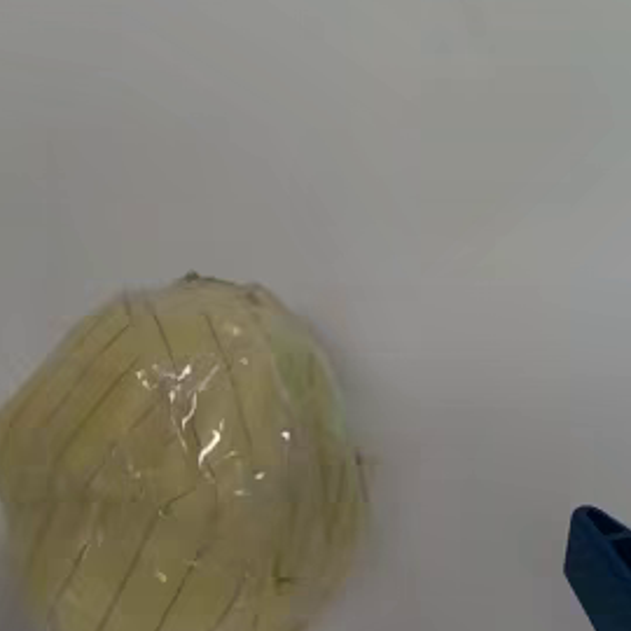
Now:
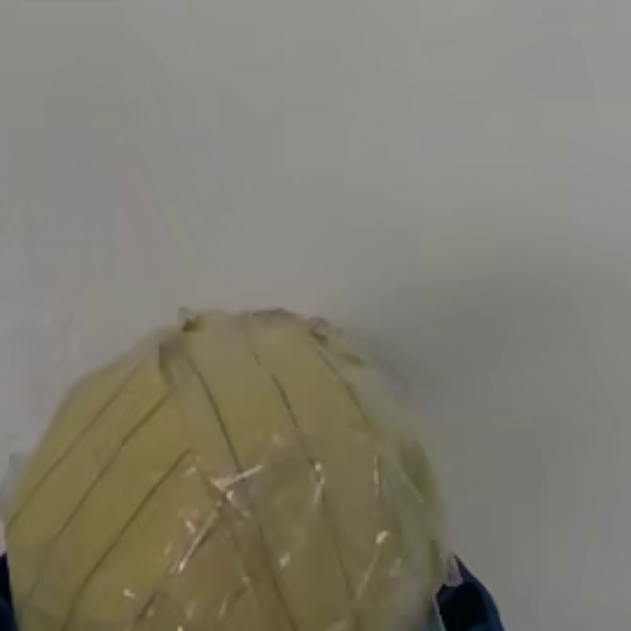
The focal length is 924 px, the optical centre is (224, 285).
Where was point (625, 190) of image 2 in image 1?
[527, 215]
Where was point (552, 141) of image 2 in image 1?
[469, 177]
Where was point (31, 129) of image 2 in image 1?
[56, 167]
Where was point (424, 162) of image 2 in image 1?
[366, 193]
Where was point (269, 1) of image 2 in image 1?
[244, 69]
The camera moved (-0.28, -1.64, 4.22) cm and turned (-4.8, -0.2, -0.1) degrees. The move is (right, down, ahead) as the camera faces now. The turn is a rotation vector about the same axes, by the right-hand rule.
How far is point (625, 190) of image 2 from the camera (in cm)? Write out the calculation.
Same point in image 1: (527, 215)
Lens distortion: small
With the camera's turn undone = (527, 215) rotated by (4.8, 0.2, 0.1) degrees = (534, 137)
Shift in x = 534 - 625 = -91 px
Pixels from centre = 534 - 224 = 310 px
Depth = (focal length * move right - pixels from centre * move ahead) / shift = (924 * (-0.28) - 310 * 4.22) / (-91) = (-258.72 - 1308.2) / (-91) = -1566.92 / (-91) = 17.2 cm
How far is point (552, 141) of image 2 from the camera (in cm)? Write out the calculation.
Same point in image 1: (469, 177)
Lens distortion: small
With the camera's turn undone = (469, 177) rotated by (4.8, 0.2, 0.1) degrees = (476, 98)
Shift in x = 476 - 552 = -76 px
Pixels from centre = 476 - 224 = 252 px
Depth = (focal length * move right - pixels from centre * move ahead) / shift = (924 * (-0.28) - 252 * 4.22) / (-76) = (-258.72 - 1063.44) / (-76) = -1322.16 / (-76) = 17.4 cm
